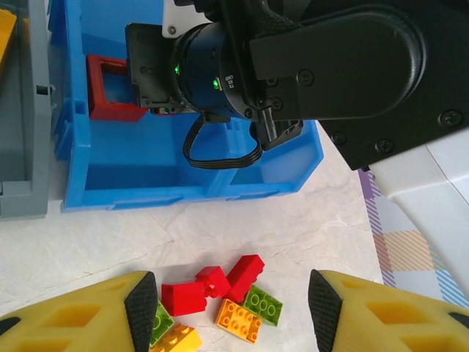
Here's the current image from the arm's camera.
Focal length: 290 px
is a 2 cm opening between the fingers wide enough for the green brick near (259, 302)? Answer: nope
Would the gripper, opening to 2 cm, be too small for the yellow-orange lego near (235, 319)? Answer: yep
